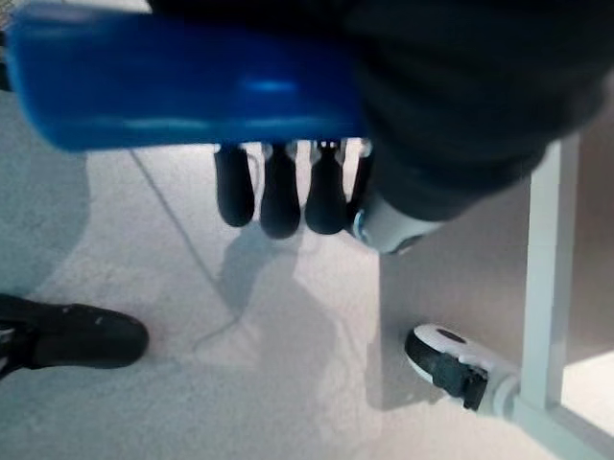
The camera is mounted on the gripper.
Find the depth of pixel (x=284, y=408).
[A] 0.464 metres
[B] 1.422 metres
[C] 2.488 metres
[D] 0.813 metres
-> A
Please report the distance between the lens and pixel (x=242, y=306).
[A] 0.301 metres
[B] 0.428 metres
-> B
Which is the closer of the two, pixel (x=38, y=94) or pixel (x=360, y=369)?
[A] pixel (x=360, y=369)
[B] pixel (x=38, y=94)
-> B
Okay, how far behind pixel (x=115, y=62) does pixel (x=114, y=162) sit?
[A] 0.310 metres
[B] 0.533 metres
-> A
